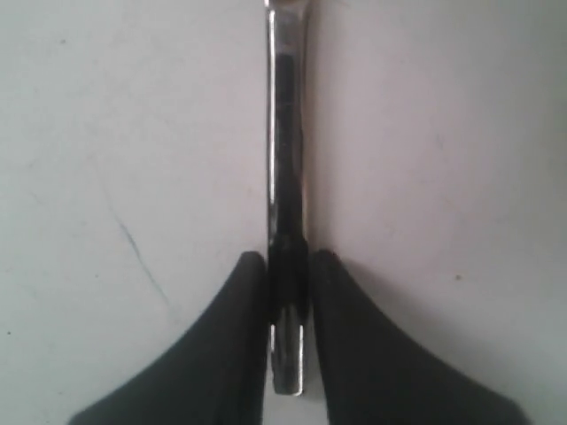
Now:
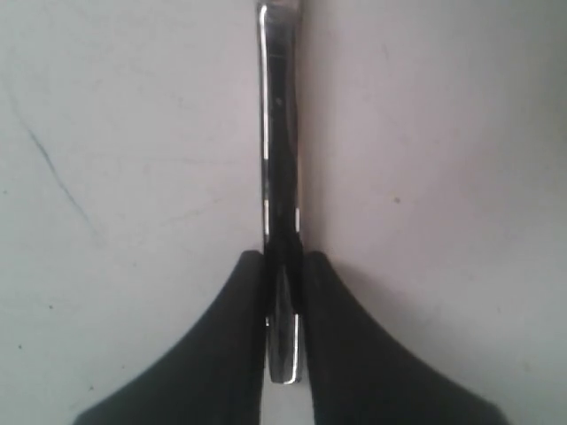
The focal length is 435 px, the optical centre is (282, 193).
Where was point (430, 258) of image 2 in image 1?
[519, 337]
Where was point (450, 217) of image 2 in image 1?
[541, 295]
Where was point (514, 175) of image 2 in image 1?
out of view
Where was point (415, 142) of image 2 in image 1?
[502, 218]
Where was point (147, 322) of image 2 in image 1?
hidden
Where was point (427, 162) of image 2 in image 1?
[516, 238]
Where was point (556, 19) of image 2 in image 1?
out of view
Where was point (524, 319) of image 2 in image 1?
out of view
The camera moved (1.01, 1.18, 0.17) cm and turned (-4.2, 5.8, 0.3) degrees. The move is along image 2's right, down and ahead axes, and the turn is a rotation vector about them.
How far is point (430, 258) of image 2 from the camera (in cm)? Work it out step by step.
Same point in image 1: (519, 337)
Lens distortion: small
Corrected for the turn = (519, 337) rotated by (4.2, -5.8, -0.3) degrees = (461, 295)
Parallax in y = 295 - 258 = 37 px
Pixels from centre = 295 - 193 = 102 px
Depth = (focal length · move down - pixels from centre · move ahead) / parallax = (435 · 1.18 - 102 · 0.17) / 37 = (513.3 - 17.34) / 37 = 495.96 / 37 = 13.4 cm
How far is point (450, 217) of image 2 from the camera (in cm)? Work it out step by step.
Same point in image 1: (541, 295)
Lens distortion: small
Corrected for the turn = (541, 295) rotated by (4.2, -5.8, -0.3) degrees = (482, 256)
Parallax in y = 256 - 217 = 39 px
Pixels from centre = 256 - 193 = 63 px
Depth = (focal length · move down - pixels from centre · move ahead) / parallax = (435 · 1.18 - 63 · 0.17) / 39 = (513.3 - 10.71) / 39 = 502.59 / 39 = 12.9 cm
